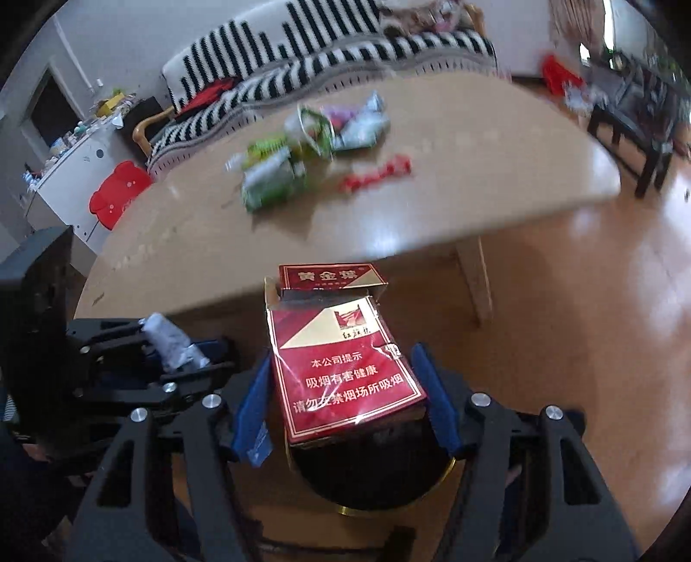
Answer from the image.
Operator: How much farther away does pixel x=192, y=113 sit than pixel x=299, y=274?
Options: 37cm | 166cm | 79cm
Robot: 79cm
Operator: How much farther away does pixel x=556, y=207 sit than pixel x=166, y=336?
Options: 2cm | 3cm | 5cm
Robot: 5cm
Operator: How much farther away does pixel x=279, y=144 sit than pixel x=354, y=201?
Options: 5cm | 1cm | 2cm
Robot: 5cm
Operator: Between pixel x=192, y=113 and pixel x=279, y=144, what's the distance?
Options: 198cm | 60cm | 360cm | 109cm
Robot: 109cm
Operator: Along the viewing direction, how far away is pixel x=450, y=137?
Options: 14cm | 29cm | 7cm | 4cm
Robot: 29cm
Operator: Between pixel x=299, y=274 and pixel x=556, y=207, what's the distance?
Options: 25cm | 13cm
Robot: 25cm
